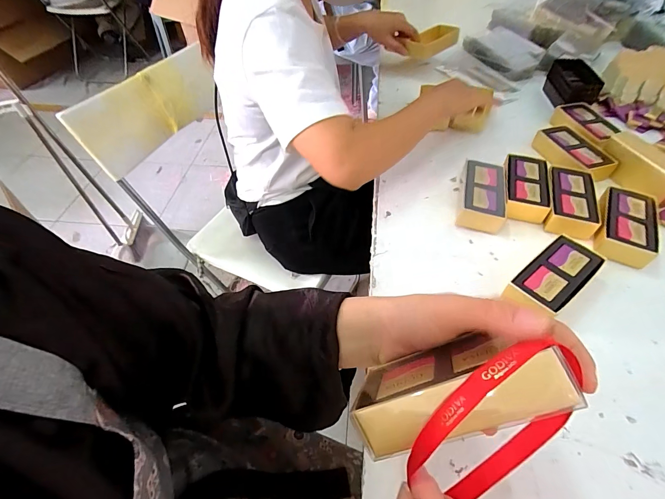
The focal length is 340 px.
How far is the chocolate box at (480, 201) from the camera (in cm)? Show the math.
Edge pixels: (481, 161), (481, 232)
Actual span ~ 9.9 cm
Span in the image = 232 - 161 = 71 px
Depth = focal length * actual span / span in the image = 340 * 9.9 / 71 = 47.4 cm
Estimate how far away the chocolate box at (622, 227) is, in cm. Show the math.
Edge pixels: (625, 189), (626, 266)
Actual span ~ 9.9 cm
Span in the image = sqrt((626 - 625)**2 + (266 - 189)**2) = 77 px
Depth = focal length * actual span / span in the image = 340 * 9.9 / 77 = 43.7 cm
